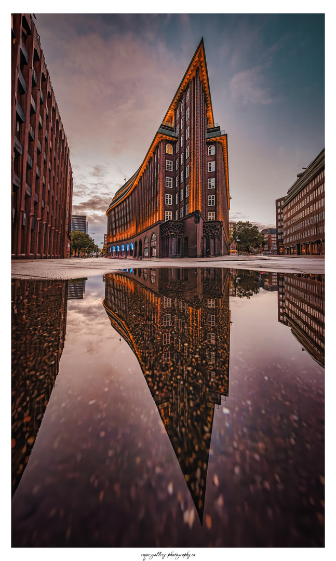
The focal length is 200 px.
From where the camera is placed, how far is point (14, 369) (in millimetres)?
1386

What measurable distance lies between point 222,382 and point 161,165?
37002mm

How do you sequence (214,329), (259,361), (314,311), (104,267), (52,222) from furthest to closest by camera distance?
(52,222)
(104,267)
(314,311)
(214,329)
(259,361)

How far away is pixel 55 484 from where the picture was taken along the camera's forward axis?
70 cm

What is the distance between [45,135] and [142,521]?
36205 mm

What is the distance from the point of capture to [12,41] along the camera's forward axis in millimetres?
16875

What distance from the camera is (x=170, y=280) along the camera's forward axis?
6.25m

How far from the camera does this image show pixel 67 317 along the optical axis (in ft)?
8.06

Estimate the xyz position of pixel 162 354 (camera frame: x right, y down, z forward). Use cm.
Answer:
(-5, 59, 160)

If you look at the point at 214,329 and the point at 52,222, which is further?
the point at 52,222

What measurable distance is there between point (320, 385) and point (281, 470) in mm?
779

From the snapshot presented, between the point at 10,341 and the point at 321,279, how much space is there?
25.6 feet

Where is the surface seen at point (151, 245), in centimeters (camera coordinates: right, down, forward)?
(-303, -650, 3741)

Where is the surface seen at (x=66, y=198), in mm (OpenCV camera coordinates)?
(-21127, -17173, 41469)

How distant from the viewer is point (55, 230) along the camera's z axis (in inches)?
1368

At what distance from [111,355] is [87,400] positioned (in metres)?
0.50

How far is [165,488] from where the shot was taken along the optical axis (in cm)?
70

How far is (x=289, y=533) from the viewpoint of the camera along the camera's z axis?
2.20 ft

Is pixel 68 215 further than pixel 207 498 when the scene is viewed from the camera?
Yes

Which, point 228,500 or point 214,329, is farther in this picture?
point 214,329

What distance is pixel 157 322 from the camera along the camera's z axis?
2.31 m

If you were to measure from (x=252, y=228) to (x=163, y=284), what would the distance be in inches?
2361

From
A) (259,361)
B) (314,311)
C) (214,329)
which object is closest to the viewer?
(259,361)
